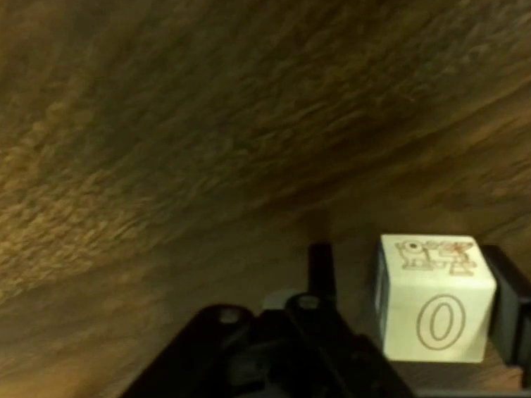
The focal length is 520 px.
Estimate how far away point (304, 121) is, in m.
0.155
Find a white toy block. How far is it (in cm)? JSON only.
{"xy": [436, 284], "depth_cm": 14.5}
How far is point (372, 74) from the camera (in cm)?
14.9
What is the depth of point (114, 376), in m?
0.195
